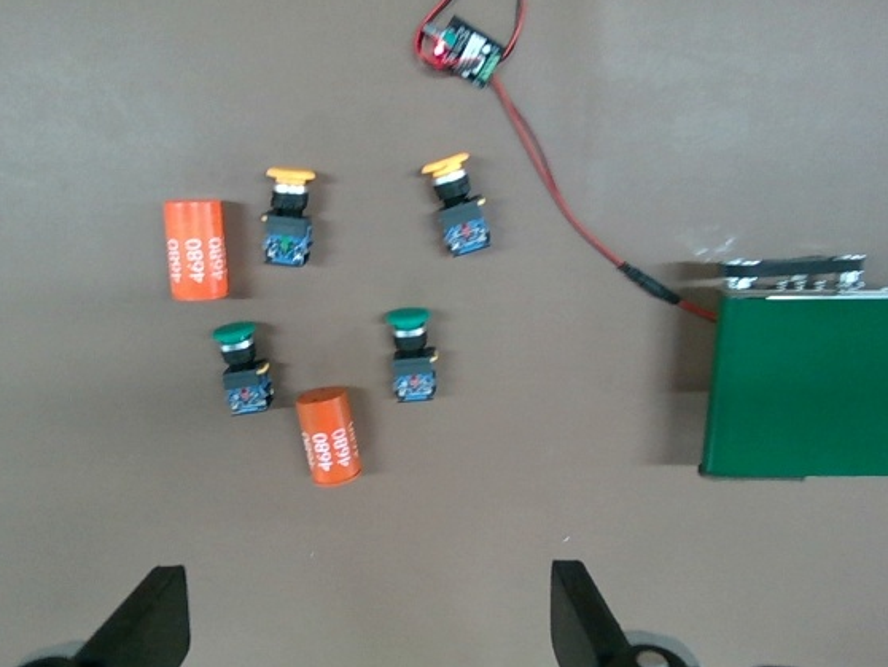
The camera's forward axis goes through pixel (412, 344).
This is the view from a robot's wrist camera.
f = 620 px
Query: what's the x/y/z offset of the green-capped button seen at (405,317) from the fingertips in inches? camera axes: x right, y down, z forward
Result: (0.2, -3.3, 14.2)
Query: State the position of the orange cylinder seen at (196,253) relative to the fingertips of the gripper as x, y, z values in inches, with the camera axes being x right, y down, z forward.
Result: (-6.5, -5.4, 13.3)
